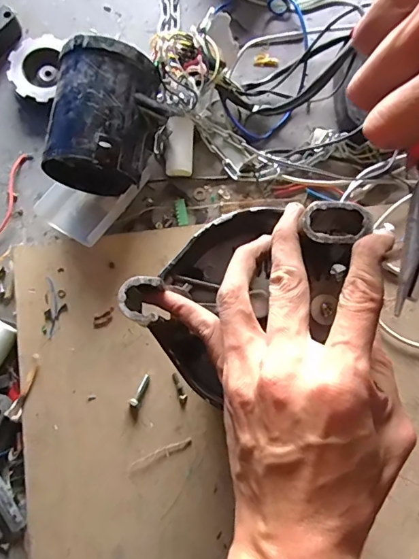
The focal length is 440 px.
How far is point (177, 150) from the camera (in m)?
0.523
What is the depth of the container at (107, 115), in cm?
48.5
